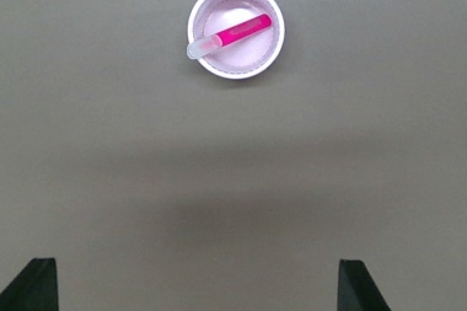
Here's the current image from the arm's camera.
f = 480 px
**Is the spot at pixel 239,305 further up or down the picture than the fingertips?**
down

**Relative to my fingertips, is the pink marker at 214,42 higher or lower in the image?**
higher

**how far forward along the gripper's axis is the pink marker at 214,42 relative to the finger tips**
291 millimetres

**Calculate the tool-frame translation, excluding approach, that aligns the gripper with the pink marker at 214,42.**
5 millimetres to the left / 82 millimetres up

